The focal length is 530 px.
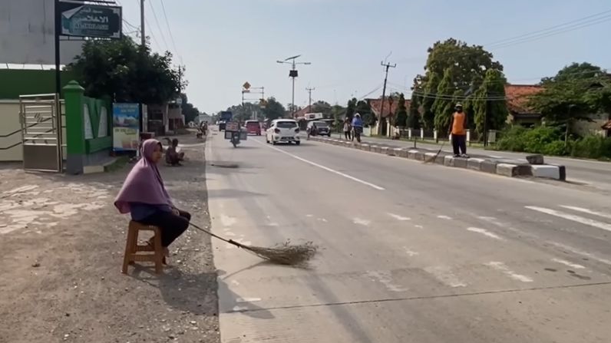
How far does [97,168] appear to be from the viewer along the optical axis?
14.0m

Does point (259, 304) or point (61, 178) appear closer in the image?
point (259, 304)

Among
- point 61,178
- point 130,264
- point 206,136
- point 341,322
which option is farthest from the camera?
point 206,136

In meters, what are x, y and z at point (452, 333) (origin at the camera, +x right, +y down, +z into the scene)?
(1.09, 1.21, 4.18)

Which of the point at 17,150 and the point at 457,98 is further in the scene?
the point at 457,98

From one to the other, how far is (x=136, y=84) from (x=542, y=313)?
67.8 ft

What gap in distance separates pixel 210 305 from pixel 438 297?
6.73 feet

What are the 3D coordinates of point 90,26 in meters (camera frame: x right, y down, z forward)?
(-11.18, -7.53, 26.06)

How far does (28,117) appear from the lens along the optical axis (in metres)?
13.9

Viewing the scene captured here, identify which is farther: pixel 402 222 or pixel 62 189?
pixel 62 189

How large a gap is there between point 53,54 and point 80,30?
33.6ft

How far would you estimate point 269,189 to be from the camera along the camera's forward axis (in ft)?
40.2

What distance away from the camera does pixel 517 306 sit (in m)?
4.77

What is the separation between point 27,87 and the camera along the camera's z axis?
26.9 meters

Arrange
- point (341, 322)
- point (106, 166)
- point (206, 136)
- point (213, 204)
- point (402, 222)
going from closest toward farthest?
point (341, 322), point (402, 222), point (213, 204), point (106, 166), point (206, 136)

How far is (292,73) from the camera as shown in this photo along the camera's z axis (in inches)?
2631

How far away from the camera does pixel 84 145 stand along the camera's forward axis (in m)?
13.7

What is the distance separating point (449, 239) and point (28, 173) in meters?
10.9

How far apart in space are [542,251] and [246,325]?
399cm

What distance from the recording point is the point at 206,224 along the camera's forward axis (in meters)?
8.30

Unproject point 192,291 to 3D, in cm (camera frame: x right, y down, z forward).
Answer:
(-110, 115, 506)

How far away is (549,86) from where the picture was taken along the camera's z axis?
30774 millimetres

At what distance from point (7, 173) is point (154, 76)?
10.5 meters
